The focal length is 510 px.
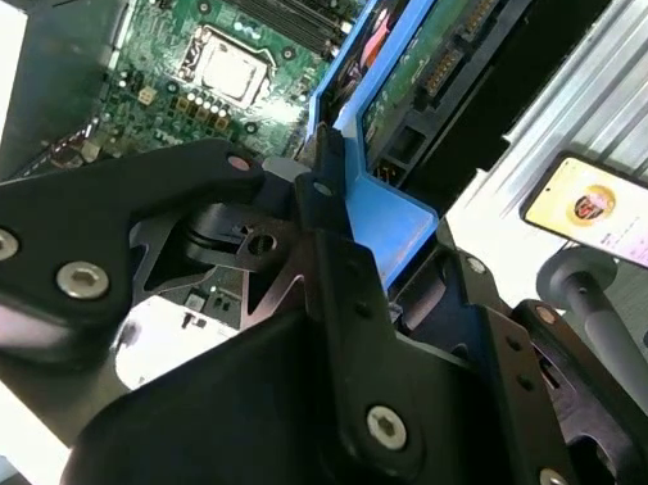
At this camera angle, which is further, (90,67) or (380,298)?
(90,67)

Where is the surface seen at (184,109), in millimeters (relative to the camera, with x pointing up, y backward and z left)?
(115, -436, 121)

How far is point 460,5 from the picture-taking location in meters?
0.12

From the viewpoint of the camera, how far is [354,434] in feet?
0.21

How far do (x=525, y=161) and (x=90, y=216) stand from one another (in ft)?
1.47

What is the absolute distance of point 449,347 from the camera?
0.11 m

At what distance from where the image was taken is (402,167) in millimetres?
138

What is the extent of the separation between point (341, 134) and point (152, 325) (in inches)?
20.03

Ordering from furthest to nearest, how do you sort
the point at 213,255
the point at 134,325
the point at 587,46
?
the point at 134,325, the point at 587,46, the point at 213,255

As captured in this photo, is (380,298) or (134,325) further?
(134,325)

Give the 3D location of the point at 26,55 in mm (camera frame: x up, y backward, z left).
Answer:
(108, -290, 173)

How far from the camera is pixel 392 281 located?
5.68 inches

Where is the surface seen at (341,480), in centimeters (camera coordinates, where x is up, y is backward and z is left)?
(-2.9, -6.4, -0.2)

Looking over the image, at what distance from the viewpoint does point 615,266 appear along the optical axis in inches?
20.31

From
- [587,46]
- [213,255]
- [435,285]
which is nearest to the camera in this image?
[213,255]

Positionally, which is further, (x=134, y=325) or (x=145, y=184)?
(x=134, y=325)

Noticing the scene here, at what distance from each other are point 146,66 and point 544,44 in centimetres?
38.1

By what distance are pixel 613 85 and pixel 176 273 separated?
0.44 m

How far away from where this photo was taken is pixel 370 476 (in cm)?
6.3

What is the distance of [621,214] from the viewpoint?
474 millimetres

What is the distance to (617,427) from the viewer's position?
96 mm

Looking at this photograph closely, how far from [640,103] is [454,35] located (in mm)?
396

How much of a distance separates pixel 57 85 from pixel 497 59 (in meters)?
0.34
